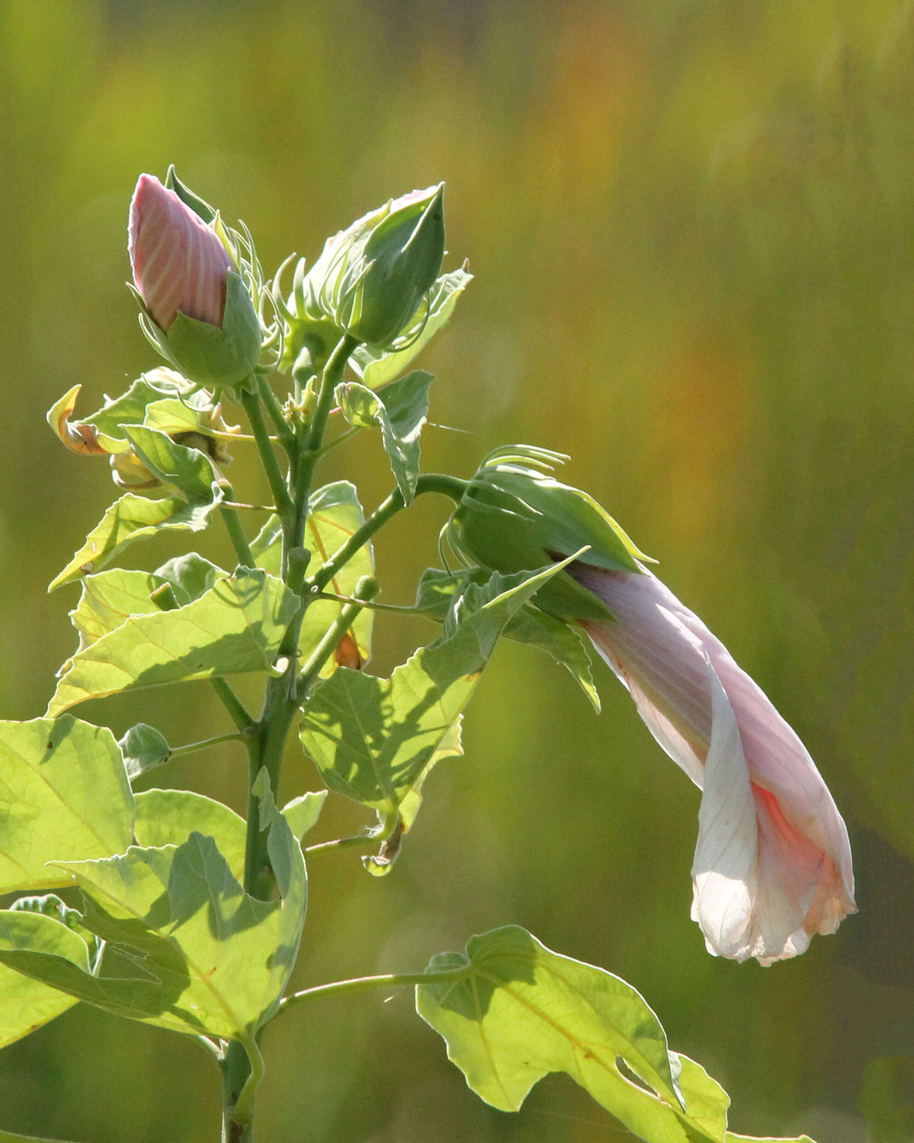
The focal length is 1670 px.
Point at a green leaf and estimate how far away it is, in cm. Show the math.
Position in the image: (410, 701)
Opposite edges: (326, 783), (572, 556)
Size in pixels = √((572 - 326)² + (783 - 556)²) = 335 px
True size ≈ 5.9 cm
Depth = focal length × true size / size in pixels = 1670 × 5.9 / 335 = 29.4 cm
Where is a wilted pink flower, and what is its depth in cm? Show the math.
Position in the image: (736, 776)
Opposite edges: (630, 574), (808, 941)
Size in pixels = √((808 - 630)² + (941 - 574)²) = 408 px
True size ≈ 7.5 cm
Depth = focal length × true size / size in pixels = 1670 × 7.5 / 408 = 30.7 cm
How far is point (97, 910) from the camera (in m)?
0.268
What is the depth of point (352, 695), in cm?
29.4
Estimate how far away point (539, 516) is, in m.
0.311
